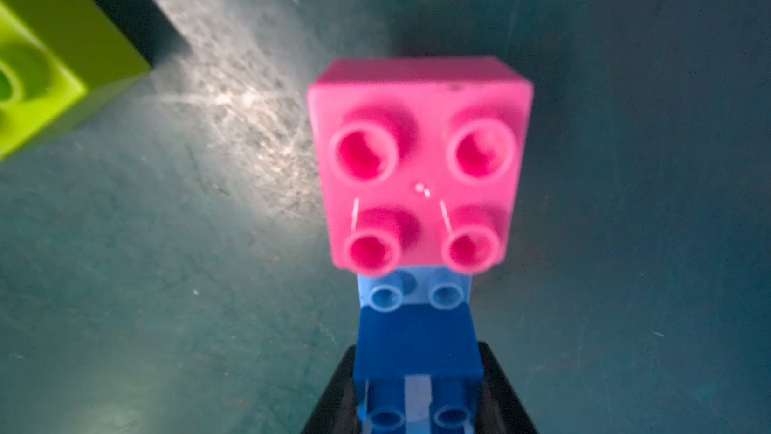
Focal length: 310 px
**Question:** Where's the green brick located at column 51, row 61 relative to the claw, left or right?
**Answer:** Left.

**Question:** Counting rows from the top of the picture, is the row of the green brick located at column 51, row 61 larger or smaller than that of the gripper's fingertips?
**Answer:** Smaller.

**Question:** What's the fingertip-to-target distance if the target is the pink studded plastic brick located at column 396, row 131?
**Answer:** Approx. 7.4 cm.

